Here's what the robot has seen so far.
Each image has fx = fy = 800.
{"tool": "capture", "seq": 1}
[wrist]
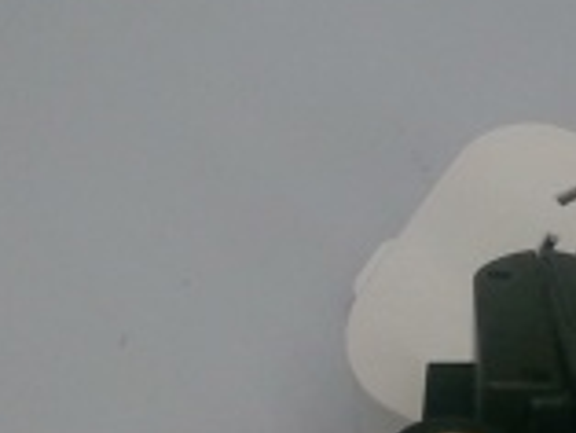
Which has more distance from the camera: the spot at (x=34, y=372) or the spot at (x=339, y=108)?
Of the spot at (x=339, y=108) and the spot at (x=34, y=372), the camera is farther from the spot at (x=339, y=108).
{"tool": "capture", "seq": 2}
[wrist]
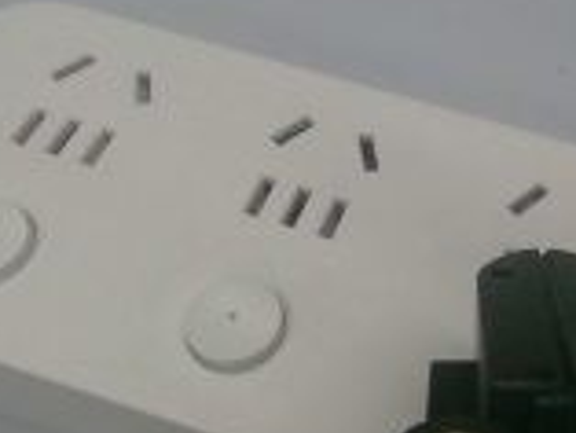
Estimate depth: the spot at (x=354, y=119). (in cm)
The distance between the camera and the spot at (x=354, y=119) comes out to 14.1 cm.
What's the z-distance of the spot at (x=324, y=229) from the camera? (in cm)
Judging by eye, the spot at (x=324, y=229) is 12.9 cm from the camera.
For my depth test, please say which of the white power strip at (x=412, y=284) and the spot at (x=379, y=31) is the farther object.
Of the white power strip at (x=412, y=284) and the spot at (x=379, y=31), the more remote from the camera is the spot at (x=379, y=31).
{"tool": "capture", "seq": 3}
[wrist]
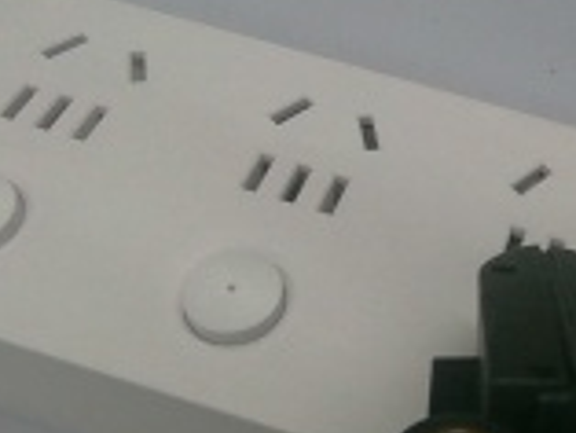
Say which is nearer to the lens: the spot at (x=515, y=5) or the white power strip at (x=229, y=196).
Between the spot at (x=515, y=5) and the white power strip at (x=229, y=196), the one more in the foreground is the white power strip at (x=229, y=196).
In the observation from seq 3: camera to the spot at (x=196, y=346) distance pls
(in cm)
From the lens, the spot at (x=196, y=346) is about 11.3 cm away.
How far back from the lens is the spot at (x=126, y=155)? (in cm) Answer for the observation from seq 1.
The spot at (x=126, y=155) is at a depth of 20.9 cm.
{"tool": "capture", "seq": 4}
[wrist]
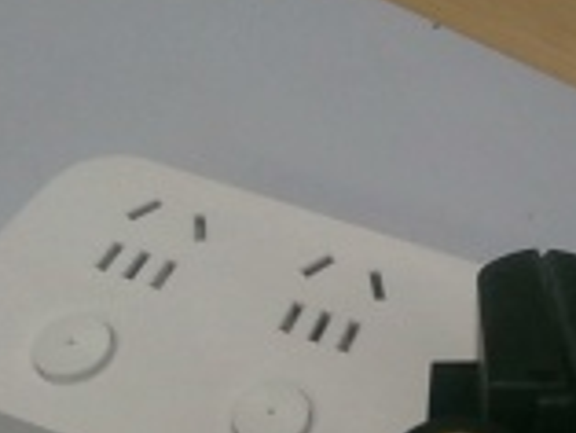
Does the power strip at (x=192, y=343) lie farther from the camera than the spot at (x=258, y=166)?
No
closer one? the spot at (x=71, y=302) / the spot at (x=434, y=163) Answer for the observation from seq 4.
When the spot at (x=71, y=302) and the spot at (x=434, y=163) are compared by distance to the camera, the closer is the spot at (x=71, y=302).
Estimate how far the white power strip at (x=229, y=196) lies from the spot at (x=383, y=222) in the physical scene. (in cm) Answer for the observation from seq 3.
The 3D distance between the spot at (x=383, y=222) and the white power strip at (x=229, y=196) comes to 2.4 cm.
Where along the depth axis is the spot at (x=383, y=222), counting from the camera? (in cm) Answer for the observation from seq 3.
The distance between the camera and the spot at (x=383, y=222) comes out to 12.3 cm.
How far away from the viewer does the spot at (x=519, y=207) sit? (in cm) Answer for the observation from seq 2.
The camera sees the spot at (x=519, y=207) at a depth of 12.7 cm.
